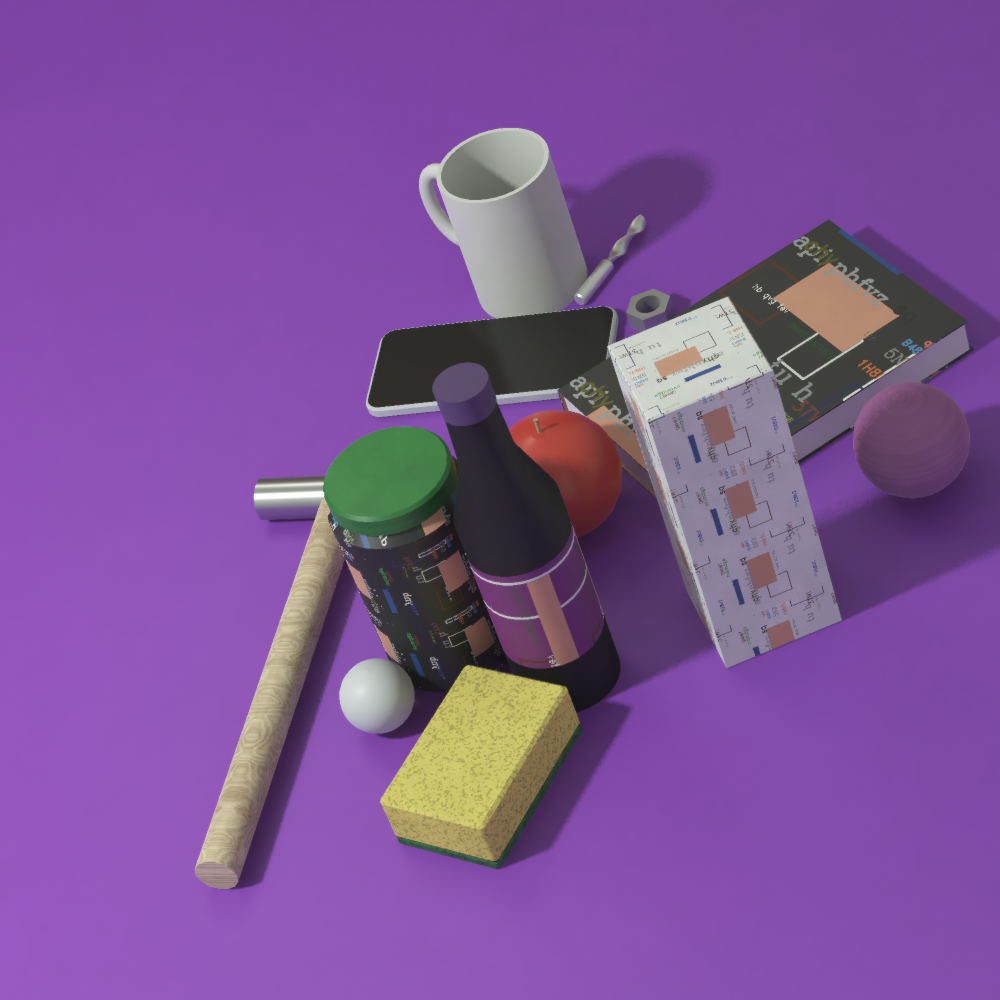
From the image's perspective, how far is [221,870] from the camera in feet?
5.313

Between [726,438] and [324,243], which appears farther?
[324,243]

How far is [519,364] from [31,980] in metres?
0.507

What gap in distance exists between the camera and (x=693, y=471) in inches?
61.02

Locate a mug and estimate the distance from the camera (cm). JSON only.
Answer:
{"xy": [508, 221], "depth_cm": 185.4}

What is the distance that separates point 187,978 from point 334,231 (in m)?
0.628

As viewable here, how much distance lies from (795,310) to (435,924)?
1.542ft

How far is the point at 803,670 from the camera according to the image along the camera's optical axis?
163.4 cm

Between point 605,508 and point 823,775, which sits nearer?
point 823,775

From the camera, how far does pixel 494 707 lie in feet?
5.329

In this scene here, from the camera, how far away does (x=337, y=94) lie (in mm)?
2151

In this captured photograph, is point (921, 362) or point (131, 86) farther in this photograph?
point (131, 86)

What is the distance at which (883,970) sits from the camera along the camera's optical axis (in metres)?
1.478

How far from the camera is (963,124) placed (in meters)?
1.935

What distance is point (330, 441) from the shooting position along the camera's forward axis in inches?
73.97

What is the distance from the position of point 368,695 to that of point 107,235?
0.576 meters

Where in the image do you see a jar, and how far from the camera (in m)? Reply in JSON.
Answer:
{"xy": [410, 554], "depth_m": 1.610}

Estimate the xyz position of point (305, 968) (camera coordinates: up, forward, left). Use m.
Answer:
(-0.251, 1.578, 0.104)

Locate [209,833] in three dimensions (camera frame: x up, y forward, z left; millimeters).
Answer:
(-185, 1634, 161)
